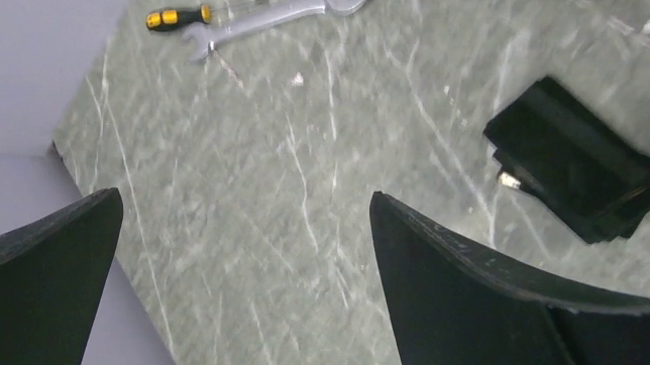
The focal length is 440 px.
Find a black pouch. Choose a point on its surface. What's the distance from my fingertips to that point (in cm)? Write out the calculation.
Where the fingertips would meet: pixel (244, 200), depth ≈ 14.9 cm
Black pouch: pixel (601, 184), depth ≈ 27.9 cm
Ahead = object depth − fingertip depth = 27.9 − 14.9 = 13.0 cm
Right of the fingertips ≈ 22.5 cm
Down from the fingertips ≈ 0.5 cm
Total distance = √(ahead² + right² + down²) = √(13.0² + 22.5² + 0.5²) = 26.0 cm
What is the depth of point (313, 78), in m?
0.413
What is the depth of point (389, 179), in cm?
36.8
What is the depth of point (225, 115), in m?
0.468
